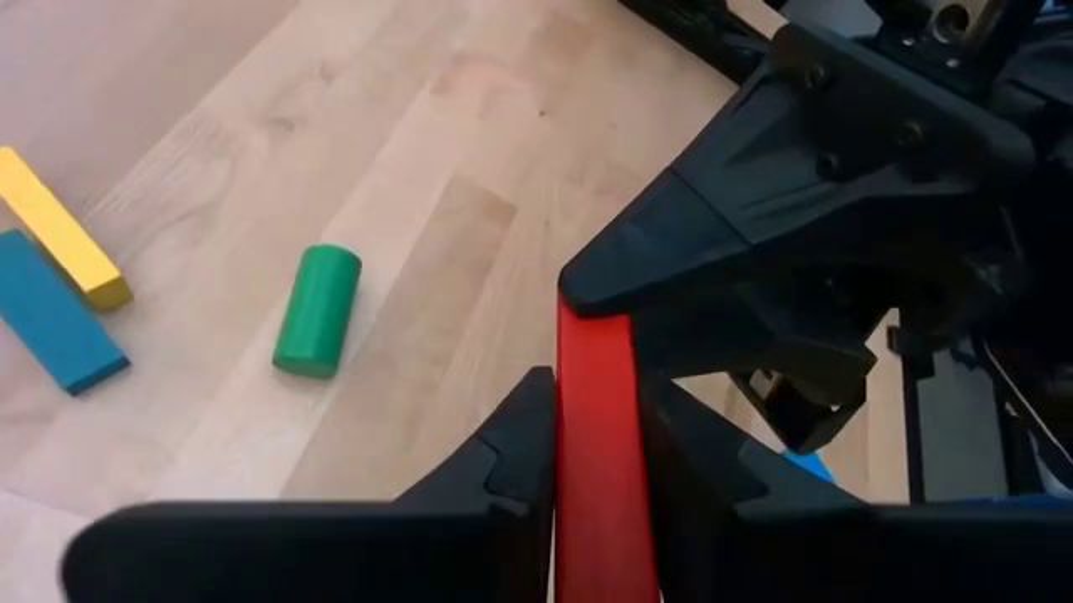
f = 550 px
Looking at the green cylinder at pixel x=317, y=309, how wide is it, in inches? Number only. Answer: 1.1
How far is the blue bar at pixel x=57, y=312 from me, looking through this camera, in inches? Number only. Answer: 8.8
If you measured the green cylinder at pixel x=317, y=309 with a tape, what would you get along its longest side, in inches? Number only. Answer: 2.6
